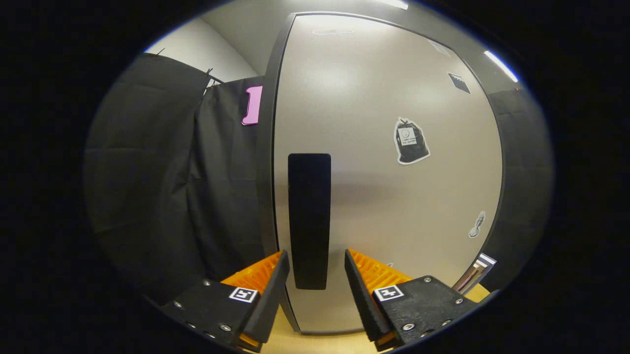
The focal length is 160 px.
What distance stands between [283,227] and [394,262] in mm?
140

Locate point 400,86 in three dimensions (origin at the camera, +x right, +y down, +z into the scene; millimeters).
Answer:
(95, -124, 135)

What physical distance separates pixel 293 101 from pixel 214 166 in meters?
0.740

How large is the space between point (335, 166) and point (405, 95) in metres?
0.129

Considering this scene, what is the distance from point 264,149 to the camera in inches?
5.43

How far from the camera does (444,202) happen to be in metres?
0.147

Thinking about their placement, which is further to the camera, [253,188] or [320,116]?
[253,188]

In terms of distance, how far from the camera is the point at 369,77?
5.30 inches

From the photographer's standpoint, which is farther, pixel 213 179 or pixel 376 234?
pixel 213 179

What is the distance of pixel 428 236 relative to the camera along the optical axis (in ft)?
0.489

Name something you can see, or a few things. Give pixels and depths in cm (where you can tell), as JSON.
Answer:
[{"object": "tall black handle", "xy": [309, 221]}, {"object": "metal fitting", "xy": [475, 275]}, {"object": "pale grey cabinet door", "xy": [393, 196], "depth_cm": 14.3}]

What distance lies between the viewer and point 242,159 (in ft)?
2.335

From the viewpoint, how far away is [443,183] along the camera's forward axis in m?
0.145

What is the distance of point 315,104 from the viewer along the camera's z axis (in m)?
0.138

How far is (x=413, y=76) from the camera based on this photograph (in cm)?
13.3

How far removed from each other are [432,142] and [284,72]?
0.615 feet

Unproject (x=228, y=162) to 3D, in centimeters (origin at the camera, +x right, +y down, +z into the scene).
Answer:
(-45.7, -9.0, 69.5)
